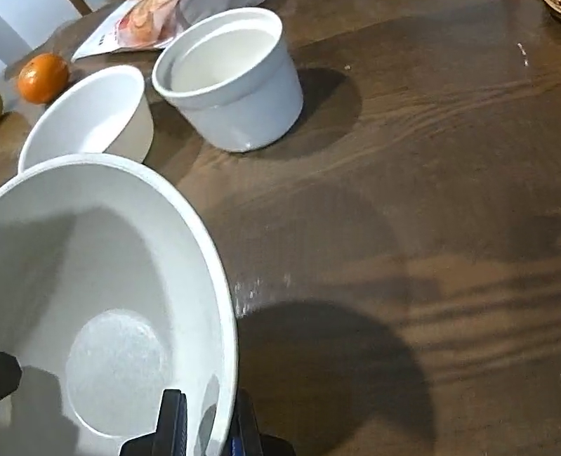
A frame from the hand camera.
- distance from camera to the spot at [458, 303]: 0.183 meters.
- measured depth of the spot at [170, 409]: 0.098 meters.
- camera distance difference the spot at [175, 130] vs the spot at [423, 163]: 0.084 meters.
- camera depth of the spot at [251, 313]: 0.213 meters.
